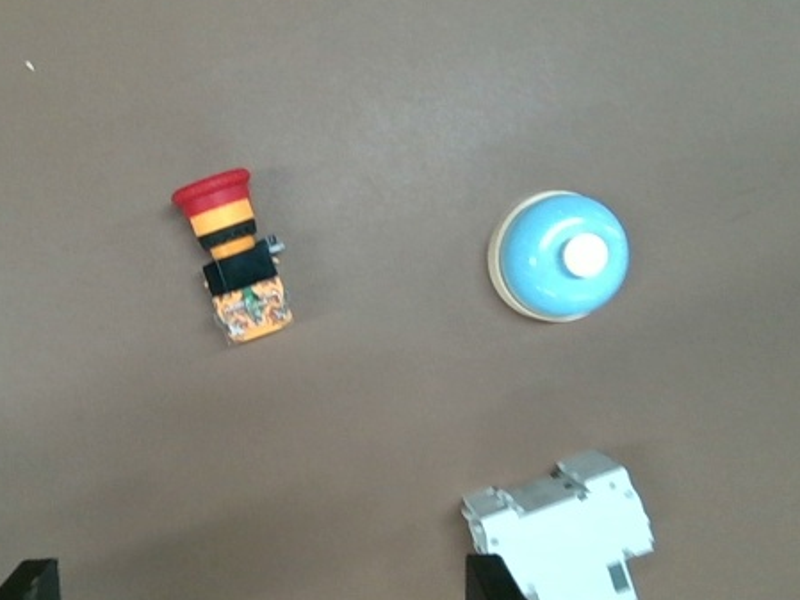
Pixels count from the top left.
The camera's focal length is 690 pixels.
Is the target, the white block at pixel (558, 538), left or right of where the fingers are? right
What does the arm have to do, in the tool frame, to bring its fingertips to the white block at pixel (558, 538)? right: 13.0 centimetres, down: 6.2 centimetres and forward: 15.2 centimetres
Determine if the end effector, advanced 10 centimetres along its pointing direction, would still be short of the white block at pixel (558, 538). yes
